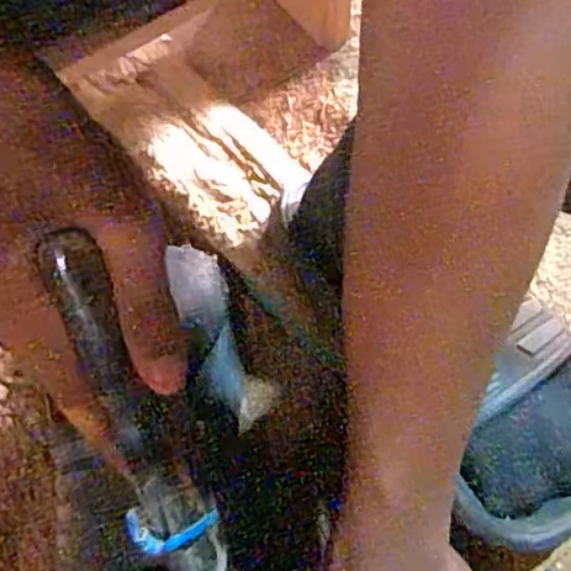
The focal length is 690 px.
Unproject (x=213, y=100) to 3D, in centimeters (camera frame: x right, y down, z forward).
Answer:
(-5.2, -13.9, 52.9)

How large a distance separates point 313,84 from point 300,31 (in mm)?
43

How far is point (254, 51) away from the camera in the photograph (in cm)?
57.0

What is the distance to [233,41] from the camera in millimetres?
569

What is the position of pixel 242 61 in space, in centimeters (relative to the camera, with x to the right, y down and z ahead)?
(-3.3, -18.2, 56.9)

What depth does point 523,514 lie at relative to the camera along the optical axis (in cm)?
30.4

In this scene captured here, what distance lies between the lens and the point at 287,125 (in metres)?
0.56

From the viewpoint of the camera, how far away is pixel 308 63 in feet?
1.86

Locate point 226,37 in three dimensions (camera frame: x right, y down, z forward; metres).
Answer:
(-0.046, -0.201, 0.568)

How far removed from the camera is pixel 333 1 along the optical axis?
1.742 feet

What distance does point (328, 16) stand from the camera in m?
0.54

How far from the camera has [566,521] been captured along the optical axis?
0.979ft

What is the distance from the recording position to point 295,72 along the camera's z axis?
1.867ft

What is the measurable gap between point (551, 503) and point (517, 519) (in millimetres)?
17
